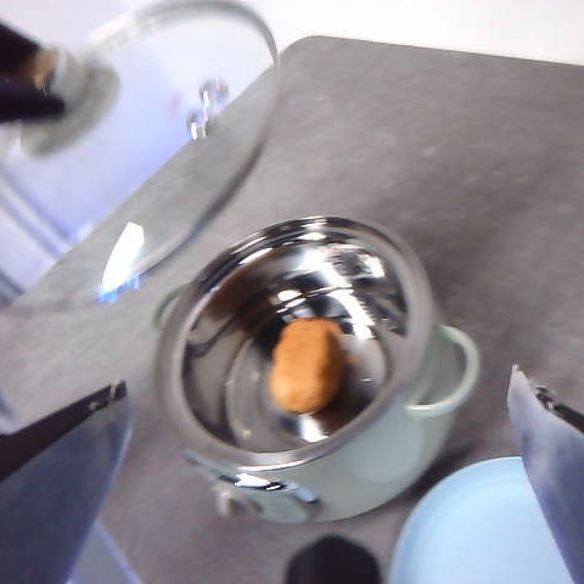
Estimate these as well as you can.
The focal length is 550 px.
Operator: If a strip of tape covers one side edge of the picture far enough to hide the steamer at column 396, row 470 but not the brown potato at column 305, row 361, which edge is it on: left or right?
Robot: right
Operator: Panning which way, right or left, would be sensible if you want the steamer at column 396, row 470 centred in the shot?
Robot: right
